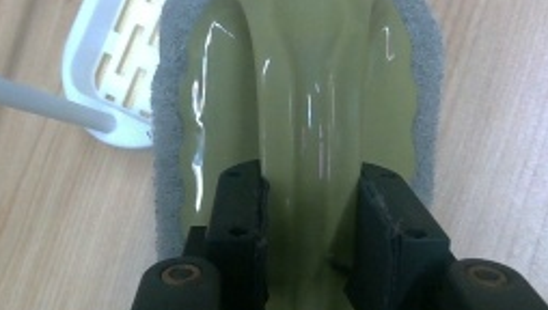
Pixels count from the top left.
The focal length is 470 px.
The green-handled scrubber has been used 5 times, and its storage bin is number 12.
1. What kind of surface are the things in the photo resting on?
They are on a light surface with a wood grain look.
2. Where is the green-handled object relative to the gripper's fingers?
Between the two black fingers
3. distance from camera to pixel <445, 229>, in millimeters?
173 mm
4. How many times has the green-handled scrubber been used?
The green-handled scrubber has been used 5 times.
5. Can you tell me which is farther away, the scrubber @ <296, 113> or pixel <402, 132>?
pixel <402, 132>
6. Has the white tray @ <113, 48> got more than 300 mm of space between it and the camera? True or false?
false
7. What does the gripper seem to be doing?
It seems to be grasping the green handle of a scrubbing brush or pad.
